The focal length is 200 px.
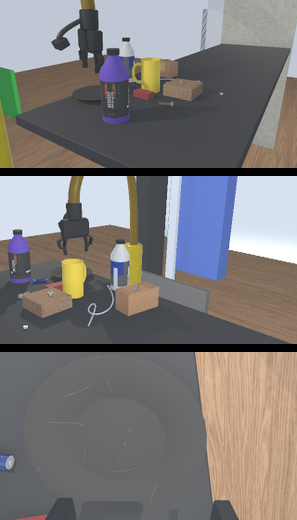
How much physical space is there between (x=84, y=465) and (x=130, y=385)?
0.090 metres

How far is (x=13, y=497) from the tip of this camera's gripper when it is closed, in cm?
17.4

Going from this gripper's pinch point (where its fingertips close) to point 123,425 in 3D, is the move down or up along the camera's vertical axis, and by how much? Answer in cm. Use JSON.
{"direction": "up", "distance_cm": 4.9}

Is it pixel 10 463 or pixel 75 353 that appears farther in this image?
pixel 10 463

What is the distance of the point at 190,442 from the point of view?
0.172m

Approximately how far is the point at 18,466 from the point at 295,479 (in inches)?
67.50

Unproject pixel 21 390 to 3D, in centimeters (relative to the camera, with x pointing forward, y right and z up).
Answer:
(16.0, -10.3, 3.6)

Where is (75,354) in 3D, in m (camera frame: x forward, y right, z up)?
(0.150, -0.056, 0.062)

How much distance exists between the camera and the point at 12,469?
7.58 inches

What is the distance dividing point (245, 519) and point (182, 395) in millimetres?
1737

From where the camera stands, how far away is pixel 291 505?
4.984 feet

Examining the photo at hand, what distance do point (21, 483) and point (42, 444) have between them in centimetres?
6.5

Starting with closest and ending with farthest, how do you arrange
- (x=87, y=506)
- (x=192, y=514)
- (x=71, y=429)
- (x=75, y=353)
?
(x=75, y=353) → (x=71, y=429) → (x=87, y=506) → (x=192, y=514)

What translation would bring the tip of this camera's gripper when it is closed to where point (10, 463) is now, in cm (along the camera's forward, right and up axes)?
(7.1, -12.2, 1.5)

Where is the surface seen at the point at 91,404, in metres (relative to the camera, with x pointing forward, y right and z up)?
(0.163, -0.047, 0.026)

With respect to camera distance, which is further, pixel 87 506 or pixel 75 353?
pixel 87 506

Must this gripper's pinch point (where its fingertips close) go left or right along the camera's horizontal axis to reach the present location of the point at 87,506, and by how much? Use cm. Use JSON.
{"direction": "left", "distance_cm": 5.8}

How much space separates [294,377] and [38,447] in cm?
132.4

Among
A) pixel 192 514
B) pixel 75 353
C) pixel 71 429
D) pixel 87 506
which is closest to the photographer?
pixel 75 353

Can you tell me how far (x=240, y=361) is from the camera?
3.398ft

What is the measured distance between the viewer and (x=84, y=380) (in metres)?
0.146

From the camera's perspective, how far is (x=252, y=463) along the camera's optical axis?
1.327m

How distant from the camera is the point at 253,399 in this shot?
113.1 centimetres

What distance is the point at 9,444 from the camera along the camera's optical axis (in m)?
0.181

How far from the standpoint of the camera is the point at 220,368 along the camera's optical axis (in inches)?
41.15

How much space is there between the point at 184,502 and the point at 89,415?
14.0 centimetres
